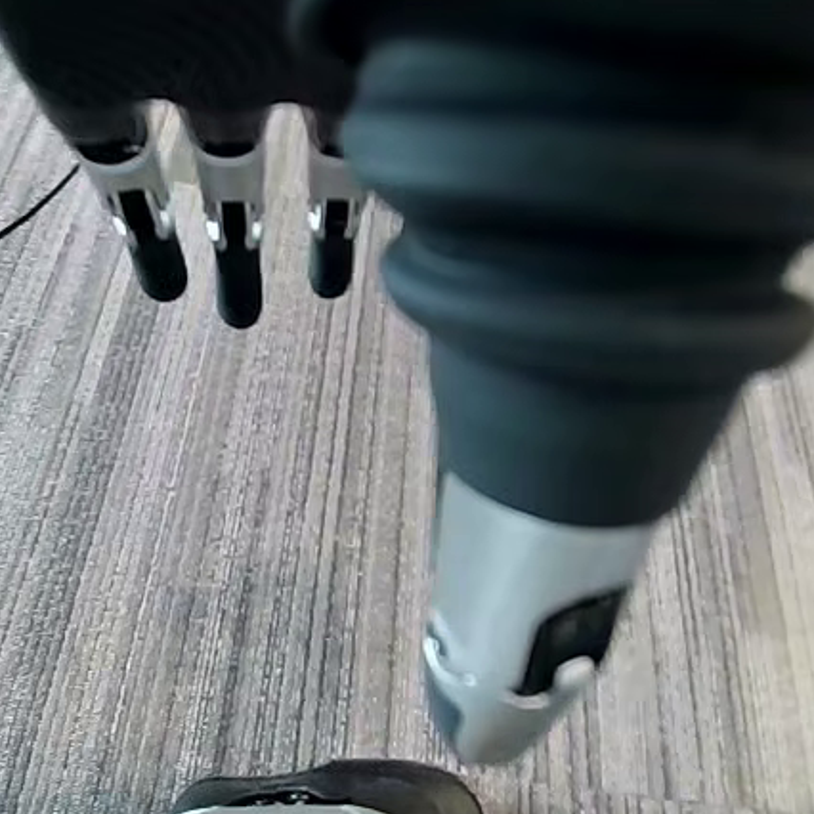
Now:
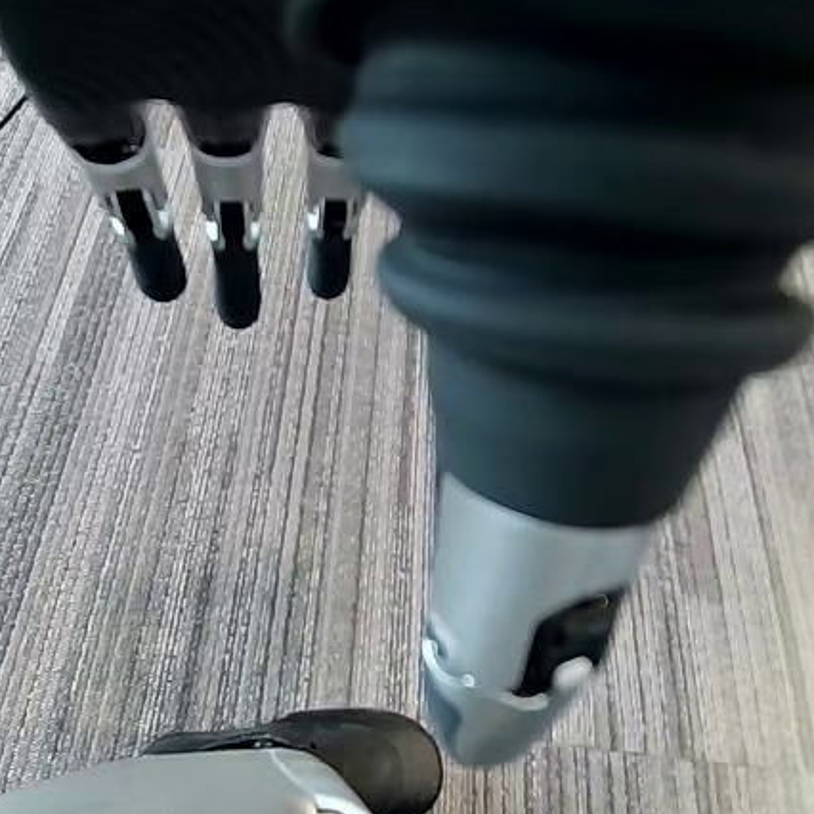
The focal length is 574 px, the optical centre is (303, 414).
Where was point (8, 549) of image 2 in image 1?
[50, 590]
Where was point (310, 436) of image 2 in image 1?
[343, 470]
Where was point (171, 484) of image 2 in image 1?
[204, 522]
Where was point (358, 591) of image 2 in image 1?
[394, 631]
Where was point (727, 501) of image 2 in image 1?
[790, 530]
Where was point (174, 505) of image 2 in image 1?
[208, 544]
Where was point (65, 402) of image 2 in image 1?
[102, 442]
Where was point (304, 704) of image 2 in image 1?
[342, 748]
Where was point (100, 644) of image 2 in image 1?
[138, 686]
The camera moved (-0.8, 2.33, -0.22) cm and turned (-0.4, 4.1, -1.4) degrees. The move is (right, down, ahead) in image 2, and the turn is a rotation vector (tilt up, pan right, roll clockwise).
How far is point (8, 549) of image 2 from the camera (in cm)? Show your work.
Same point in image 1: (50, 590)
Lens distortion: small
Without the rotation = (50, 590) rotated by (0.4, -4.1, 1.4) degrees = (-5, 585)
Disparity in y = 585 - 549 = 36 px
Pixels from centre = 585 - 414 = 171 px
Depth = (focal length · move down - pixels from centre · move ahead) / disparity = (574 · 2.33 - 171 · (-0.22)) / 36 = (1337.42 - (-37.62)) / 36 = 1375.04 / 36 = 38.2 cm
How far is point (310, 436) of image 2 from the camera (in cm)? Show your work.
Same point in image 1: (343, 470)
Lens distortion: small
Without the rotation = (343, 470) rotated by (0.4, -4.1, 1.4) degrees = (301, 466)
Disparity in y = 466 - 436 = 30 px
Pixels from centre = 466 - 414 = 52 px
Depth = (focal length · move down - pixels from centre · move ahead) / disparity = (574 · 2.33 - 52 · (-0.22)) / 30 = (1337.42 - (-11.44)) / 30 = 1348.86 / 30 = 45.0 cm
